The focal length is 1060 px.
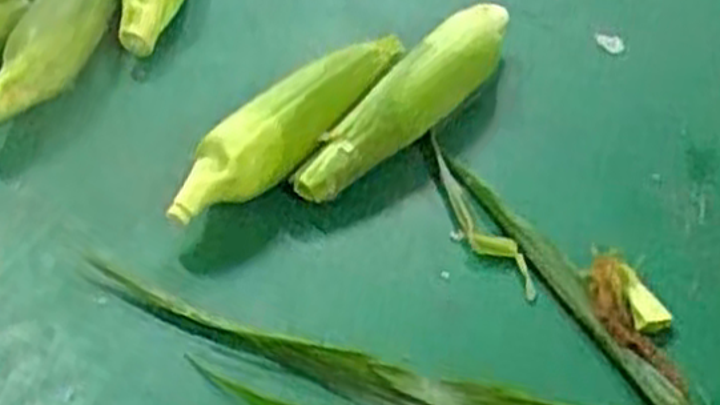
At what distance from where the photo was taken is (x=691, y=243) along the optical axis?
740 mm

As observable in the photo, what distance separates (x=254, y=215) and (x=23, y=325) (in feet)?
0.544

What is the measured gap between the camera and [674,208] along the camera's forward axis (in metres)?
0.766

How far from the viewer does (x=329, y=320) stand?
2.203 feet

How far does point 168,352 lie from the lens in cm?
64.3

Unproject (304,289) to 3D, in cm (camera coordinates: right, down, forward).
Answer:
(-3.6, 5.7, 69.7)

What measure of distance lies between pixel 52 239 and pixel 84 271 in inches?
1.57

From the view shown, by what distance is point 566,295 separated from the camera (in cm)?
68.9

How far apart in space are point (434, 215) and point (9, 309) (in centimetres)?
28.8

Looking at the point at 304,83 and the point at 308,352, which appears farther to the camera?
the point at 304,83

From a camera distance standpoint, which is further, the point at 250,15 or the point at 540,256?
the point at 250,15

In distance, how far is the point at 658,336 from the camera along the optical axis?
2.241ft

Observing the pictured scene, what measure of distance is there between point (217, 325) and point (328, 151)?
150mm

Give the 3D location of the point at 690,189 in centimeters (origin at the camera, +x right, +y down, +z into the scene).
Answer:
(24.5, -0.9, 77.7)

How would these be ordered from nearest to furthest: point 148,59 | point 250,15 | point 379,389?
point 379,389, point 148,59, point 250,15

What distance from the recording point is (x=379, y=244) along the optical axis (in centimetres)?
72.8

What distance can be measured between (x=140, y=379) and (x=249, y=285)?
0.327ft

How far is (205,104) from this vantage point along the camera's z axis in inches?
32.66

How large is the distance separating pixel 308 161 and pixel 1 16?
312mm

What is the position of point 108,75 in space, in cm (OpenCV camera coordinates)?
(-20.3, -10.3, 85.8)

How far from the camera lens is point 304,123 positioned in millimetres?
758

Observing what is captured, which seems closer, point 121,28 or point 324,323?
point 324,323

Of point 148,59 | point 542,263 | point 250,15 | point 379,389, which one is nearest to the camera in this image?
point 379,389
